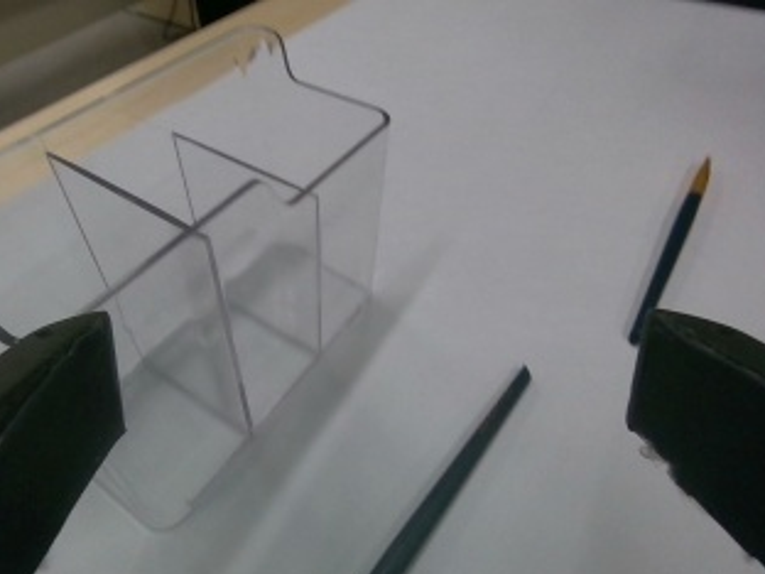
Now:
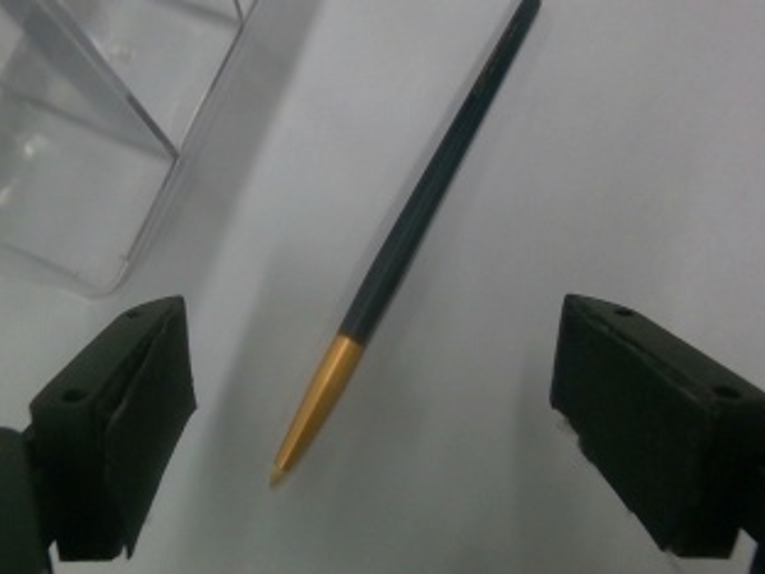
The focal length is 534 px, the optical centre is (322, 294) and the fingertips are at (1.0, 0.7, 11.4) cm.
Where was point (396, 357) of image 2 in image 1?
out of view
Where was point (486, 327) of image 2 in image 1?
out of view
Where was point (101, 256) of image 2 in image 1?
[171, 497]
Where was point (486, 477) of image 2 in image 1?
out of view
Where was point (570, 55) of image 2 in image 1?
[553, 418]
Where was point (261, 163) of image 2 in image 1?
[312, 452]
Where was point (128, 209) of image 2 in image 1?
[204, 466]
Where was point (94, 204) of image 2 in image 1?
[179, 457]
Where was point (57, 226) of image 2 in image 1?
[146, 467]
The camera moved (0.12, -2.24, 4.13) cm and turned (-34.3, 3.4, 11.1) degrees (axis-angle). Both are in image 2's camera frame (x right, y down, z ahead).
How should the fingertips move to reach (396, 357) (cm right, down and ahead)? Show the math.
Match in image 1: out of view, so can't triangulate
Depth ≈ 13.4 cm
Right of the camera = (x − centre x) × depth / focal length = (396 − 322) × 13.4 / 534 = 1.9 cm
Down from the camera = (y − centre y) × depth / focal length = (357 − 294) × 13.4 / 534 = 1.6 cm
From the fingertips = (right, down, depth) − fingertips = (1.9, 1.6, 13.4) − (1.0, 0.7, 11.4) = (0.9, 0.9, 2.0) cm
Between the fingers? no
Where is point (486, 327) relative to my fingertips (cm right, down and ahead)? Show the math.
Match in image 1: out of view, so can't triangulate
Depth ≈ 13.5 cm
Right of the camera = (x − centre x) × depth / focal length = (486 − 322) × 13.5 / 534 = 4.1 cm
Down from the camera = (y − centre y) × depth / focal length = (327 − 294) × 13.5 / 534 = 0.8 cm
From the fingertips = (right, down, depth) − fingertips = (4.1, 0.8, 13.5) − (1.0, 0.7, 11.4) = (3.1, 0.1, 2.1) cm
Between the fingers? no
